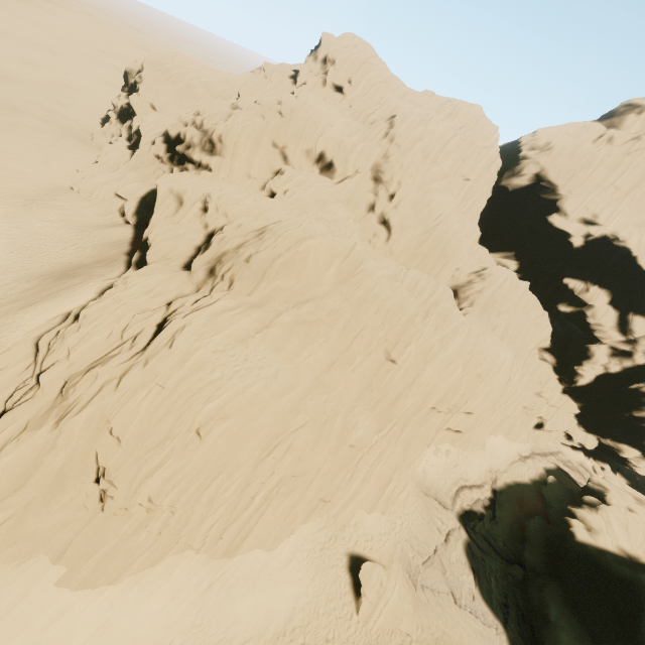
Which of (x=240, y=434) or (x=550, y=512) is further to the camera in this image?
(x=550, y=512)

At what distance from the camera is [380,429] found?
2505 cm

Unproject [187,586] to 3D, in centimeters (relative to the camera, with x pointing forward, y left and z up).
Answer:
(1791, 747, -1463)

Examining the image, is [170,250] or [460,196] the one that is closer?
[170,250]

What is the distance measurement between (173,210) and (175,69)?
37.5 meters

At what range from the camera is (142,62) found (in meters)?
52.2

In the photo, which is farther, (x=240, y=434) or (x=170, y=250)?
(x=170, y=250)

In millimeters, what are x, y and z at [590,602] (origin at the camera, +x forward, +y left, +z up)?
(23797, -19744, -20636)

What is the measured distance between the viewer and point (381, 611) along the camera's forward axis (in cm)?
2078

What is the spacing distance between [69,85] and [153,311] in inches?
3495

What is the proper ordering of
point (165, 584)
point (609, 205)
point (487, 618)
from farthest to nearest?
point (609, 205)
point (487, 618)
point (165, 584)

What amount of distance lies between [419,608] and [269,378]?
19.7m

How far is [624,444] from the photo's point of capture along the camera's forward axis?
39.6 meters

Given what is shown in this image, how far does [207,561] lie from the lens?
62.0ft

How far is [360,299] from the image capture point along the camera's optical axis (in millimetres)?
24609

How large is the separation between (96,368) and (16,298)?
13950 mm

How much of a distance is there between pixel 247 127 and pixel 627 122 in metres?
49.3

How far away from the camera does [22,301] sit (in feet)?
77.7

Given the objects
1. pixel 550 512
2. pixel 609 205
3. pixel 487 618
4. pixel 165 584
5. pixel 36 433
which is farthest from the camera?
pixel 609 205

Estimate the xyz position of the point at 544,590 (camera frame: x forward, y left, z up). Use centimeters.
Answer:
(2491, -1716, -2066)

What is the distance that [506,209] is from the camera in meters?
45.9

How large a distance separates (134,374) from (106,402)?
168 cm

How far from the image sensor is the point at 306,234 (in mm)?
21969
